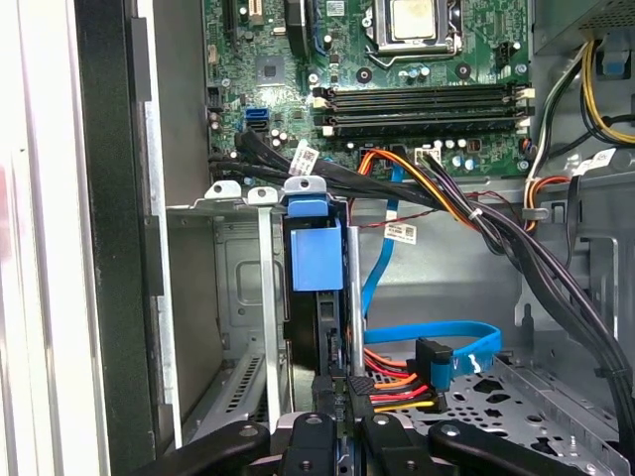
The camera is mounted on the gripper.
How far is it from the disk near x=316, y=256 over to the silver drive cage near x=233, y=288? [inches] 6.8 inches
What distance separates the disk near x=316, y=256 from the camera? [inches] 6.5 inches
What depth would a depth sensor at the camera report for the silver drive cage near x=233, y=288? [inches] 12.7 inches
